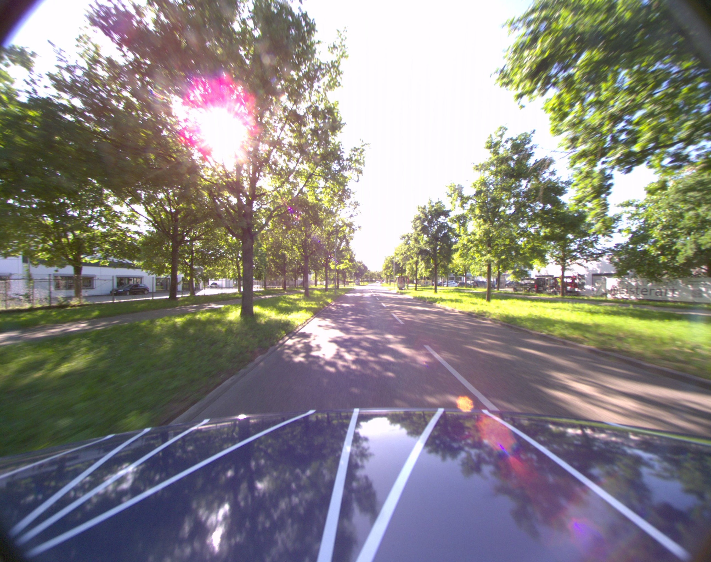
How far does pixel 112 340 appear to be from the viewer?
21.1 feet

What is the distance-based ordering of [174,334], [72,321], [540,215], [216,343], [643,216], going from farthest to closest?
[643,216], [540,215], [72,321], [174,334], [216,343]

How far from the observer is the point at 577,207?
677 cm

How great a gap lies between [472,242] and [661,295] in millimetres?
15036

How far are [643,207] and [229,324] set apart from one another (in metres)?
29.3

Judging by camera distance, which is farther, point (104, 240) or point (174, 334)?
point (104, 240)

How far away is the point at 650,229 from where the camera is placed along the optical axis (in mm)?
16985

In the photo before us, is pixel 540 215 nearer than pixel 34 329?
No

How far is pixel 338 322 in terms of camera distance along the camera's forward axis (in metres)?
10.3

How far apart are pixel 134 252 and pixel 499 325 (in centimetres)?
2170

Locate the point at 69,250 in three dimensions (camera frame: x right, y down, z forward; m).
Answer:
(-17.67, -2.03, 15.36)

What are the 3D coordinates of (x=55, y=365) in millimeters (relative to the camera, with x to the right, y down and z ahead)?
(-5606, 1520, 4647)

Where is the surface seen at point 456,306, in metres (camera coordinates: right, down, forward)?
(5.88, 1.34, 14.80)

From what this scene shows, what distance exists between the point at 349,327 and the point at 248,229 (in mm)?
5359

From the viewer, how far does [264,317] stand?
10.7 meters

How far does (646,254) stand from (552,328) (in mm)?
20096

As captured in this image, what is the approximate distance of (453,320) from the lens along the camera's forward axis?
10468 millimetres

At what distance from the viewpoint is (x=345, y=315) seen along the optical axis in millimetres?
12238

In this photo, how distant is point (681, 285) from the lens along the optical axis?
16504mm

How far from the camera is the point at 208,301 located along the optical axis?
1690 cm

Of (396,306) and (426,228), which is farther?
(426,228)

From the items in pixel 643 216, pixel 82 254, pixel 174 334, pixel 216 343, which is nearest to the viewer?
pixel 216 343

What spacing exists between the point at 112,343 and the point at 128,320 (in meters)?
4.81
